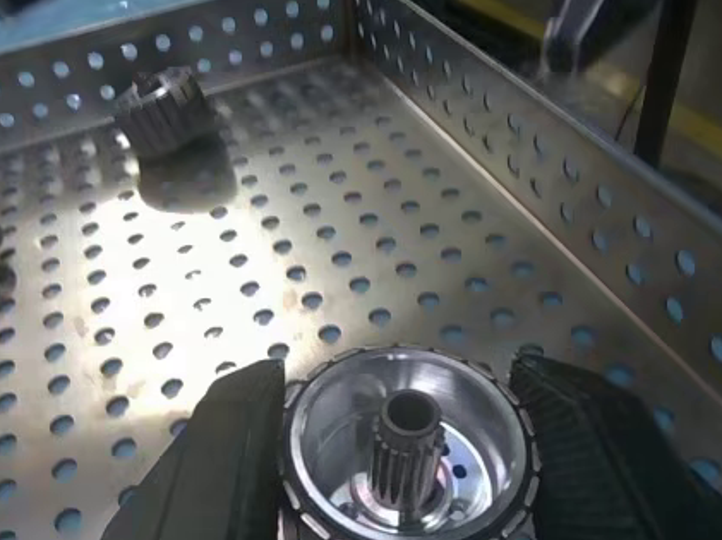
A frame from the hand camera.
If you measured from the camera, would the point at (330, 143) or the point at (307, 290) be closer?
the point at (307, 290)
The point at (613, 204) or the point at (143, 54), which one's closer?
the point at (613, 204)
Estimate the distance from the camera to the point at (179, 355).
approximately 6.8 inches
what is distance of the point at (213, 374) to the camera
approximately 6.6 inches
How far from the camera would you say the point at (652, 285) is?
approximately 6.5 inches
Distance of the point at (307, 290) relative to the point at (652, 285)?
approximately 3.4 inches
